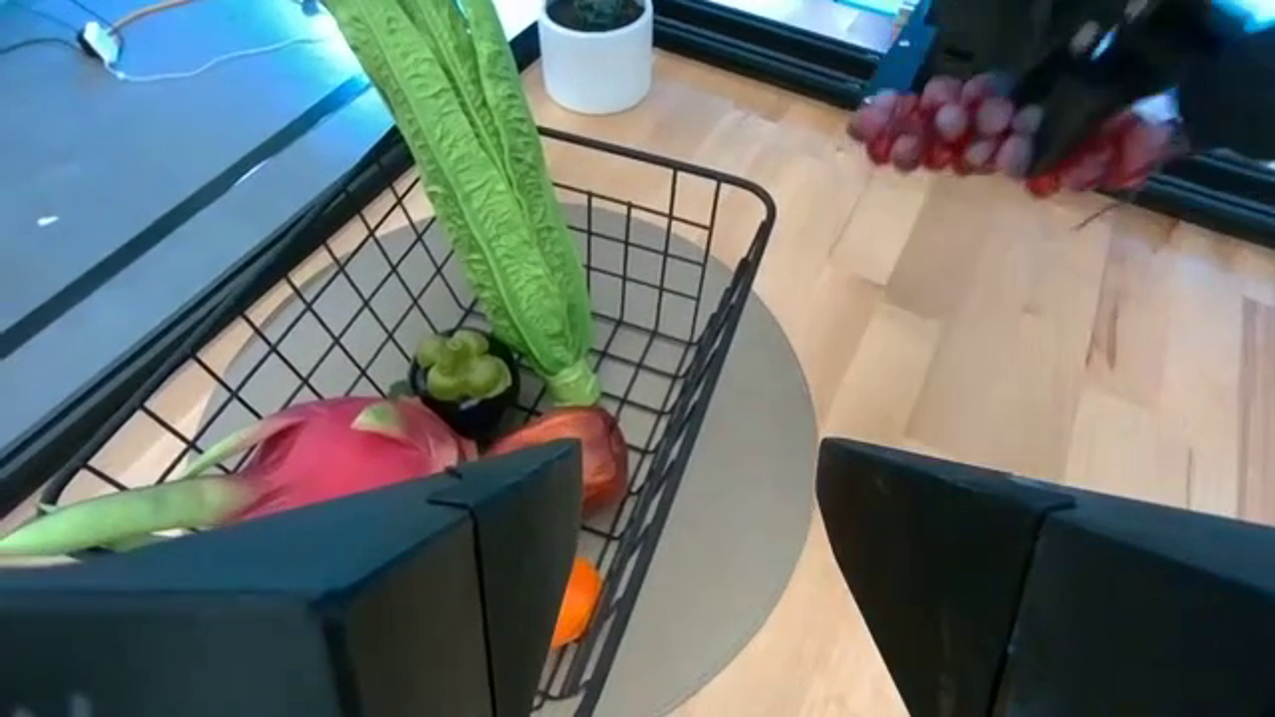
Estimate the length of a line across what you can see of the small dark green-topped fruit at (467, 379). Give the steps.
True span ~ 5.6 cm
Edge pixels: (419, 350), (511, 406)
Span in the image = sqrt((511 - 419)**2 + (406 - 350)**2) = 108 px
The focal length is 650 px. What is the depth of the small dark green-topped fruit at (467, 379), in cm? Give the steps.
Distance from the camera = focal length * true span / span in the image = 650 * 5.6 / 108 = 33.7 cm
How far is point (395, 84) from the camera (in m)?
0.303
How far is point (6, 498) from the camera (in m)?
0.358
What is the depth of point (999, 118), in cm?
29.8
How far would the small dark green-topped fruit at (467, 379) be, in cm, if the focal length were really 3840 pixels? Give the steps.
Distance from the camera = focal length * true span / span in the image = 3840 * 5.6 / 108 = 199.1 cm
